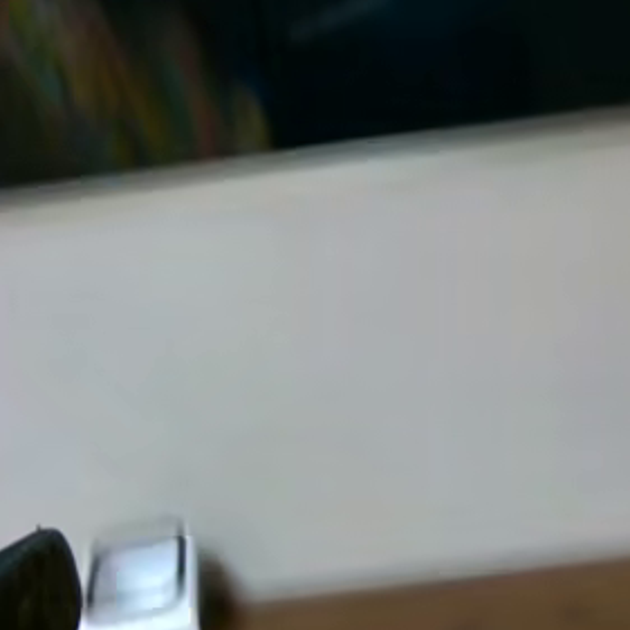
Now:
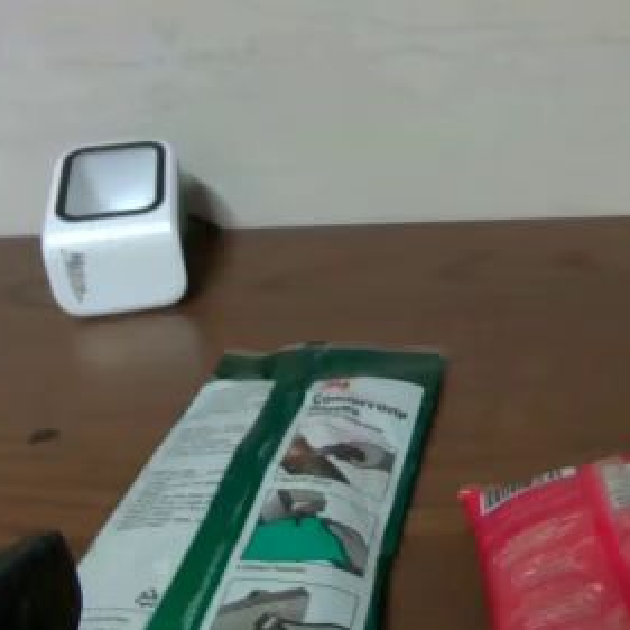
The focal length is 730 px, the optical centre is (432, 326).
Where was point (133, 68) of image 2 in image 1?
[160, 466]
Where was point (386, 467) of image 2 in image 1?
out of view
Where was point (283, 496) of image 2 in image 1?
out of view
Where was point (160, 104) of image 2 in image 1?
[183, 495]
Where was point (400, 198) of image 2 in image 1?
[404, 561]
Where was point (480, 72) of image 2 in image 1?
[466, 445]
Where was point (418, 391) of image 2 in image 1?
out of view
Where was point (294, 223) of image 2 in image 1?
[305, 593]
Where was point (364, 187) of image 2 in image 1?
[369, 553]
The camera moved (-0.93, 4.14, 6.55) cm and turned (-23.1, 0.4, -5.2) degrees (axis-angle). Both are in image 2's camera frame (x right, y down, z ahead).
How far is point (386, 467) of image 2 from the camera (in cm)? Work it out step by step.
In image 1: out of view, so can't triangulate
Estimated depth ≈ 33.8 cm
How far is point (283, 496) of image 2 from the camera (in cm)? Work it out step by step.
In image 1: out of view, so can't triangulate
Estimated depth ≈ 31.2 cm
